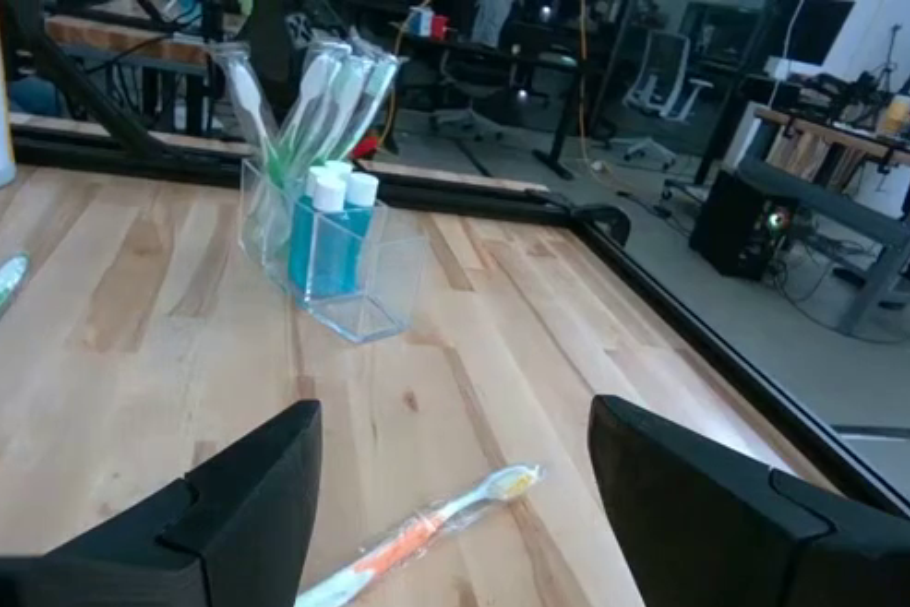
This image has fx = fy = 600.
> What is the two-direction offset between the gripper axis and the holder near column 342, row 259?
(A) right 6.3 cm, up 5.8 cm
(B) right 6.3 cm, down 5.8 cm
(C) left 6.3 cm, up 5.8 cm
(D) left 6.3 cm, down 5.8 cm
D
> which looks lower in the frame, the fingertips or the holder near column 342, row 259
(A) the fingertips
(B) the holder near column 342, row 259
A
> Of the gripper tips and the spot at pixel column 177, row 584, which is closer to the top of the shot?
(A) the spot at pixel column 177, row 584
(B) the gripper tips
B
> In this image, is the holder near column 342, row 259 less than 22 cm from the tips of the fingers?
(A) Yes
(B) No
B
